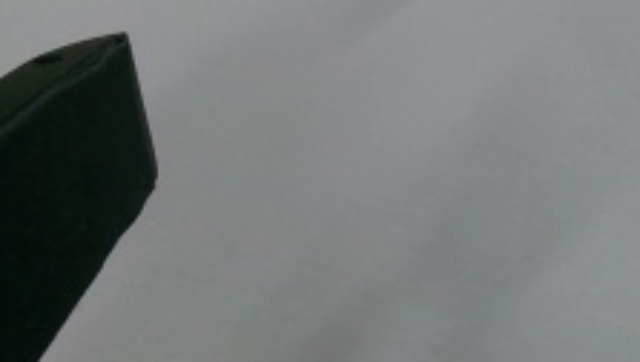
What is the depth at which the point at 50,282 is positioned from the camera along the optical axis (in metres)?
0.075

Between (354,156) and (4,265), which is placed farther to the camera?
(354,156)

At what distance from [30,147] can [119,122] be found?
1.7 centimetres

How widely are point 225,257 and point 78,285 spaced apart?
0.099 m

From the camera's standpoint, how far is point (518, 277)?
0.164m

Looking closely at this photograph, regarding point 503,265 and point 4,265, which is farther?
point 503,265

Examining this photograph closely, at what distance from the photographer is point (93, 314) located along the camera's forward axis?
0.178m

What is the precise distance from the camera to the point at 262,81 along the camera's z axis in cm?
20.0

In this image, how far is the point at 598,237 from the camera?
0.165 metres

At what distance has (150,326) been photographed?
17.4 centimetres

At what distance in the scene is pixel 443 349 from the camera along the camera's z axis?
6.32 inches

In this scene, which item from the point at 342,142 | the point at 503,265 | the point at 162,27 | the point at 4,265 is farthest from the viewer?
the point at 162,27

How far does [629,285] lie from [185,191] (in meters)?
0.127

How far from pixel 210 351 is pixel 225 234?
3.1 centimetres

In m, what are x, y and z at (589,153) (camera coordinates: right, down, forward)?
(0.080, -0.008, 0.175)

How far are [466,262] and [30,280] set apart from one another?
4.69 inches

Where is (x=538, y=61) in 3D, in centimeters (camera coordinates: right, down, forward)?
(7.0, -3.8, 18.9)

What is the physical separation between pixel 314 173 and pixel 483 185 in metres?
0.049

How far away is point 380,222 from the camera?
0.176 meters

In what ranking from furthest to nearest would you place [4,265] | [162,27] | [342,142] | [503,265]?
1. [162,27]
2. [342,142]
3. [503,265]
4. [4,265]

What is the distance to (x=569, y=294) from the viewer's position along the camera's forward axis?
6.31 inches

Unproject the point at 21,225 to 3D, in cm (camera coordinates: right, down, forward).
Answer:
(-3.1, 0.4, 7.1)
